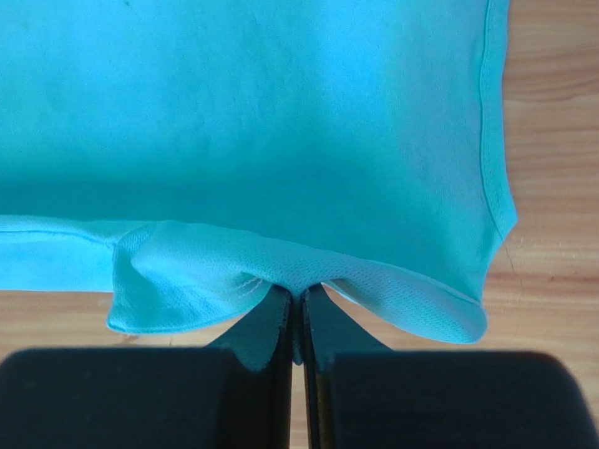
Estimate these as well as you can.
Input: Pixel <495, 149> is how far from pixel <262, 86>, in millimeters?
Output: 144
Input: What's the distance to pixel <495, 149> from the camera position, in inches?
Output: 9.4
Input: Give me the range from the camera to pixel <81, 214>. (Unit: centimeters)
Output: 26.8
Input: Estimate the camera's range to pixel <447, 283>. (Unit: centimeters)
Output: 25.5
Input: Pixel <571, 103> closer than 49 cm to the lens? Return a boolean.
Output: true
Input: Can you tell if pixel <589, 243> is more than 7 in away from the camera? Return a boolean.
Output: true
